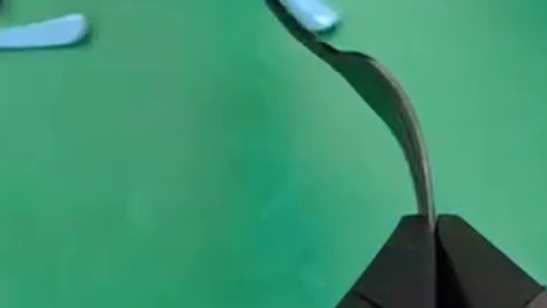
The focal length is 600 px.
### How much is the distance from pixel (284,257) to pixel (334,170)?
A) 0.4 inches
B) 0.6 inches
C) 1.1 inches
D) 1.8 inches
D)

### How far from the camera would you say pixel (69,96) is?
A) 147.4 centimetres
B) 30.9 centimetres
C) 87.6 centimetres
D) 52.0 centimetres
B)

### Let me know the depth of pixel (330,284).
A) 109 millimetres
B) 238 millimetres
B)

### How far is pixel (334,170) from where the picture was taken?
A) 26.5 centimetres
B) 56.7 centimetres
A)

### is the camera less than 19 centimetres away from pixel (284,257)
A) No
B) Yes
A)

